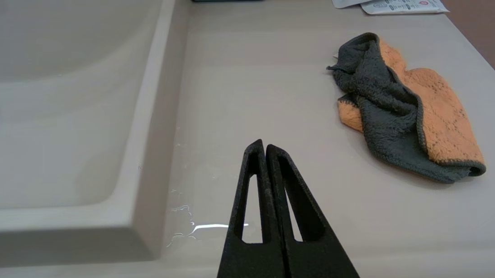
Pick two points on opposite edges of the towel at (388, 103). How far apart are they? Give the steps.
True span: about 17.4 cm
Endpoints: (329, 66), (484, 163)
Span in the image = sqrt((484 - 329)^2 + (163 - 66)^2) = 183 px
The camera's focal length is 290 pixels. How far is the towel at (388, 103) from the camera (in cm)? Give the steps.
Distance = focal length * true span / span in the image = 290 * 17.4 / 183 = 27.6 cm
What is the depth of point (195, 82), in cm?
32.7
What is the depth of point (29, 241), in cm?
19.8
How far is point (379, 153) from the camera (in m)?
0.27
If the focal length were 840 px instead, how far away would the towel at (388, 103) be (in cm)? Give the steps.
Distance = focal length * true span / span in the image = 840 * 17.4 / 183 = 79.9 cm
